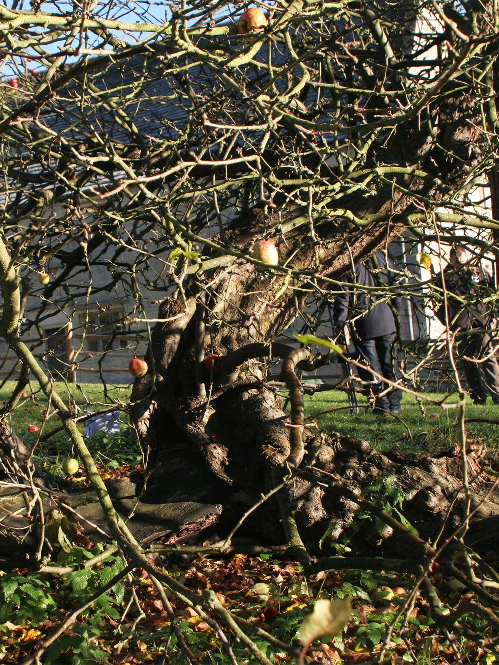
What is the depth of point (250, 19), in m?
2.514
